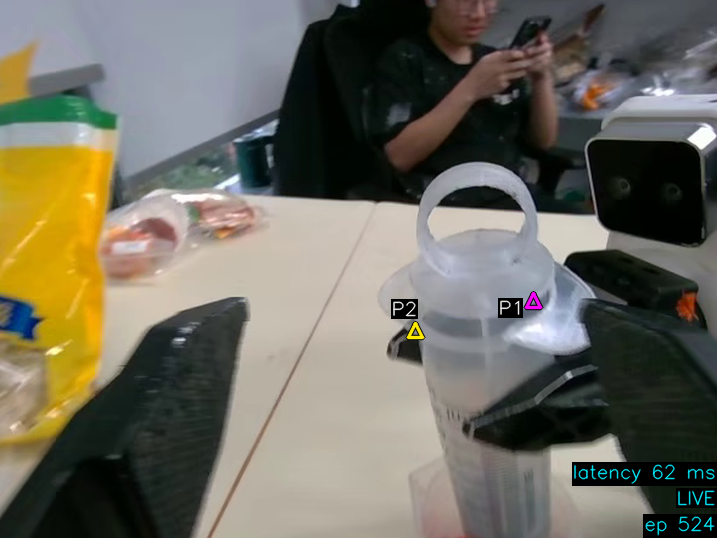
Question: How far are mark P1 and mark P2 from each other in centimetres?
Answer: approximately 3.4 centimetres

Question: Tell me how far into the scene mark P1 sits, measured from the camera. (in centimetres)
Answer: approximately 12.0 centimetres

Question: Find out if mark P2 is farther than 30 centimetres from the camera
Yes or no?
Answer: no

